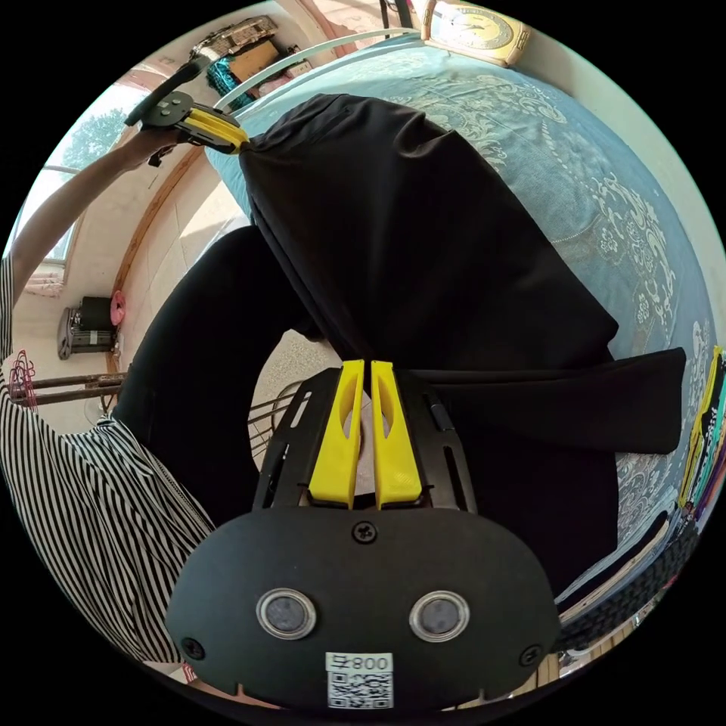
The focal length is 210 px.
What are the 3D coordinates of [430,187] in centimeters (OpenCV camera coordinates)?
(6.5, -18.3, 16.0)

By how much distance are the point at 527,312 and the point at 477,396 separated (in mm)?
103

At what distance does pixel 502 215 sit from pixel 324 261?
0.207 meters

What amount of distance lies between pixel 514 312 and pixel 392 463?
203 millimetres

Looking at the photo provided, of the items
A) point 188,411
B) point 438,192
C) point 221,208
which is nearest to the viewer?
point 438,192

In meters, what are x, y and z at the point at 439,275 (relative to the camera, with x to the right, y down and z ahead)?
(0.073, -0.095, 0.193)

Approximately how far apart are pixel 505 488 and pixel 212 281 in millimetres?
443

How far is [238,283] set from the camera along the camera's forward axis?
244 mm

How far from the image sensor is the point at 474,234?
173 millimetres

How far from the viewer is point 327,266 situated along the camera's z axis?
0.723 feet

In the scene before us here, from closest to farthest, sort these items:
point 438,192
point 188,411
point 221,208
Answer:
point 438,192 < point 188,411 < point 221,208

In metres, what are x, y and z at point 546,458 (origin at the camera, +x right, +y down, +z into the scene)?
(0.205, 0.100, 0.176)

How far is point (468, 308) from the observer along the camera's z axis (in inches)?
7.56

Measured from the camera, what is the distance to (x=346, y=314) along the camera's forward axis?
0.221 meters

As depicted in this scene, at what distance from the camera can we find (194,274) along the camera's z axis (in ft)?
0.710

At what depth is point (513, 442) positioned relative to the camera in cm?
18.7

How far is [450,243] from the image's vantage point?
0.182 meters

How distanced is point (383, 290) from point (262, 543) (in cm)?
21.7

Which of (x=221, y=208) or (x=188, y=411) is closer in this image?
(x=188, y=411)

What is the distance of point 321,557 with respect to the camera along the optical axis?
1.52 inches

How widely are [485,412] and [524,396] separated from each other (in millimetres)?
46

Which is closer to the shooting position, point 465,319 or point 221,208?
point 465,319
